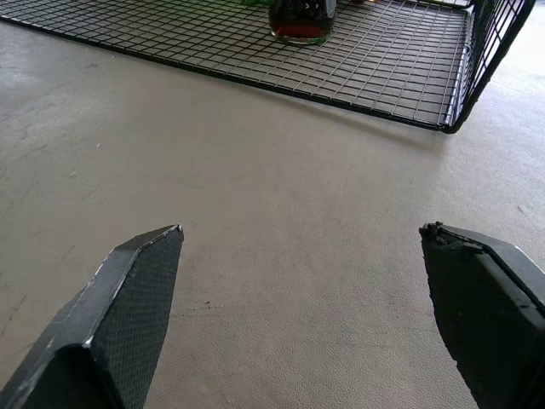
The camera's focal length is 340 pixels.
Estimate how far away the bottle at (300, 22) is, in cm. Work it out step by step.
Actual span: about 5.0 cm
Opposite edges: (270, 22), (333, 22)
Apparent span = 333 - 270 = 63 px
Distance from the camera = focal length * actual span / apparent span = 340 * 5.0 / 63 = 27.0 cm
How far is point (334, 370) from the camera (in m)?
0.10
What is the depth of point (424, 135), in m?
0.19
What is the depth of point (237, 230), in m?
0.14
